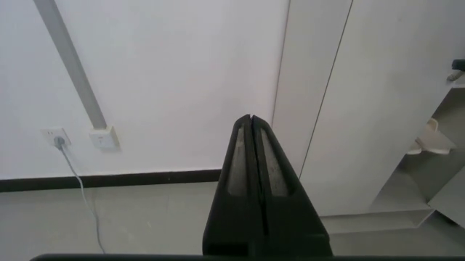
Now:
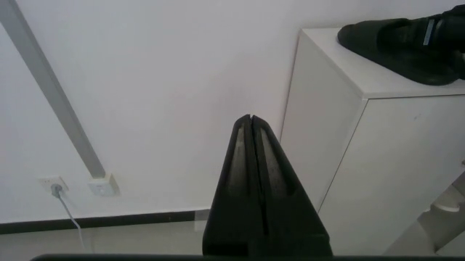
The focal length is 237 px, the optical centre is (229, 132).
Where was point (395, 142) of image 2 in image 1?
[381, 40]
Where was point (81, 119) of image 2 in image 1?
[84, 62]
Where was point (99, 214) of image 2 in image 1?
[101, 173]
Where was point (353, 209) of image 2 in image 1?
[346, 133]
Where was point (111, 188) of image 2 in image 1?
[112, 140]
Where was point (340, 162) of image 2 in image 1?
[328, 63]
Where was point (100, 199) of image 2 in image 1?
[101, 154]
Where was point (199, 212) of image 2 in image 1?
[197, 172]
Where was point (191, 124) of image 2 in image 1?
[190, 70]
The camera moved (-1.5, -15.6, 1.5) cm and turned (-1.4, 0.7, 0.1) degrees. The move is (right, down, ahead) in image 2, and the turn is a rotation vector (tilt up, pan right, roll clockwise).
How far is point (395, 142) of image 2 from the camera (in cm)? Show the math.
In image 1: (381, 40)
Lens distortion: small
Without the rotation = (381, 40) rotated by (1.4, -0.7, -0.1) degrees = (378, 34)
Disparity in y = 34 - 142 = -108 px
Pixels from centre = 34 - 132 = -98 px
Depth = (focal length · move down - pixels from centre · move ahead) / disparity = (237 · (-15.6) - (-98) · 1.5) / (-108) = (-3697.2 - (-147)) / (-108) = -3550.2 / (-108) = 32.9 cm
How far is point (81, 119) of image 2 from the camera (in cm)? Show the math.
In image 1: (84, 62)
Lens distortion: small
Without the rotation = (84, 62) rotated by (1.4, -0.7, -0.1) degrees = (79, 55)
Disparity in y = 55 - 119 = -64 px
Pixels from centre = 55 - 132 = -77 px
Depth = (focal length · move down - pixels from centre · move ahead) / disparity = (237 · (-15.6) - (-77) · 1.5) / (-64) = (-3697.2 - (-115.5)) / (-64) = -3581.7 / (-64) = 56.0 cm
